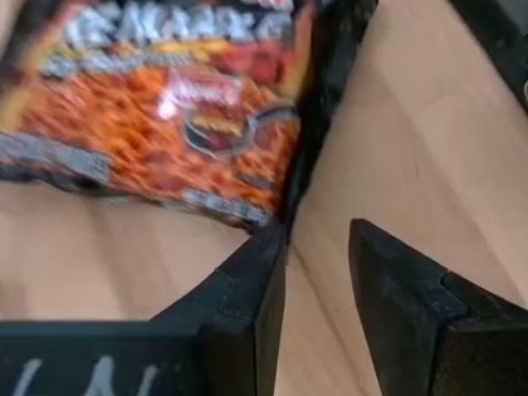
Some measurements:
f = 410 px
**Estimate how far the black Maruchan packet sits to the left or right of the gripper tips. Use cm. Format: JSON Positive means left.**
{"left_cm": 5.3}

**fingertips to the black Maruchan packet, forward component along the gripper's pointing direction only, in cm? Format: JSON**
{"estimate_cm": 4.6}

